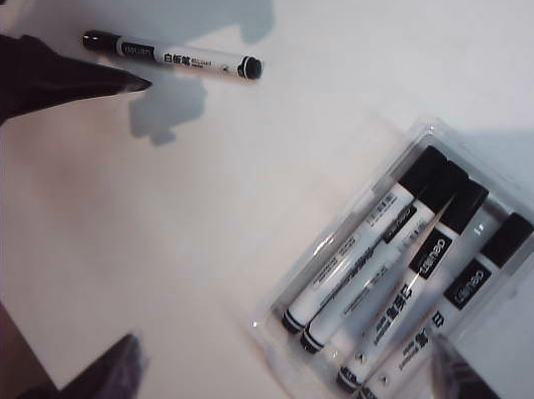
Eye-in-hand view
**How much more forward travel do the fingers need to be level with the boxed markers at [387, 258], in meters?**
0.141 meters

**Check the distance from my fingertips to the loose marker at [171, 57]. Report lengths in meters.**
0.283 meters

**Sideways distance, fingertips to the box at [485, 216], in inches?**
right 4.0 inches

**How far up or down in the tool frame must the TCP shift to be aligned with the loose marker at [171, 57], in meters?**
down 0.033 meters

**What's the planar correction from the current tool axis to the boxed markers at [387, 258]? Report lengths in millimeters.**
right 42 millimeters, down 115 millimeters

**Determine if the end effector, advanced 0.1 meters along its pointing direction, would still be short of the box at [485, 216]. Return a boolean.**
true

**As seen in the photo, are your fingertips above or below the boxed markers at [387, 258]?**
below

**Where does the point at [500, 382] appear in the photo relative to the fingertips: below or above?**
below

